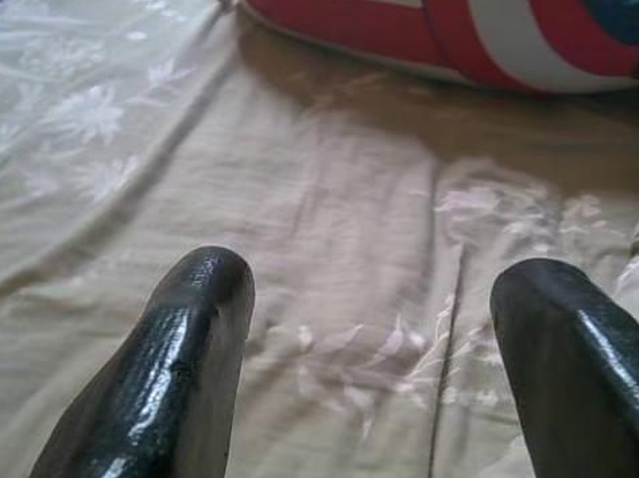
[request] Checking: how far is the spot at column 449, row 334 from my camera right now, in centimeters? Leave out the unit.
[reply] 43.2
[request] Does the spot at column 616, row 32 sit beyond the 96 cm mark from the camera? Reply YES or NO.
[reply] NO.
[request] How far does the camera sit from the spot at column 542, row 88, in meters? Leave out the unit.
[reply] 0.631
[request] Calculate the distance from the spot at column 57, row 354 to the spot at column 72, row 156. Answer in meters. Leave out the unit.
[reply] 0.213
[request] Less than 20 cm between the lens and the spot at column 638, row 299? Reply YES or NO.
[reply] NO.
